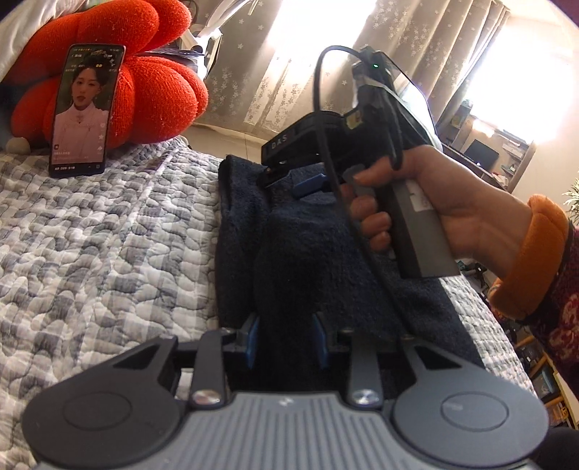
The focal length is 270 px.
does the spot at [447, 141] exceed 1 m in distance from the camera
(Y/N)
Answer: Y.
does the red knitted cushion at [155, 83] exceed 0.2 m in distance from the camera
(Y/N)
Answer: Y.
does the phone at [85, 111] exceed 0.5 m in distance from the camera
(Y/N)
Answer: N.
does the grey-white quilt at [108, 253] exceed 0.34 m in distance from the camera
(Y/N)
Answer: N.
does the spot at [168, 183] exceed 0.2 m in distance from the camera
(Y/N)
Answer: Y.
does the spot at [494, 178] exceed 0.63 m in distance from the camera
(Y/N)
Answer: Y.
